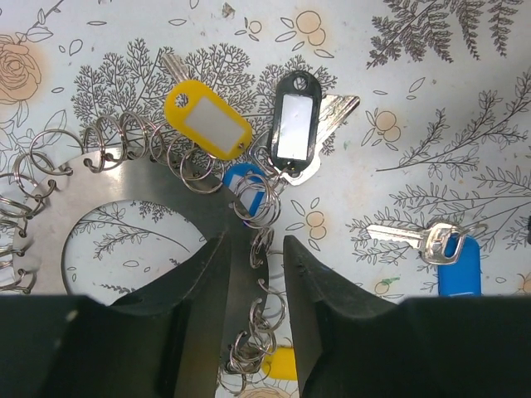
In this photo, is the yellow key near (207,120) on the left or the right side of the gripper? left
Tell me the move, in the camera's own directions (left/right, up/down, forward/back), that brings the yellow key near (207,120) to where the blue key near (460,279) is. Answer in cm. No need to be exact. 14 to the right, 8 down and 4 forward
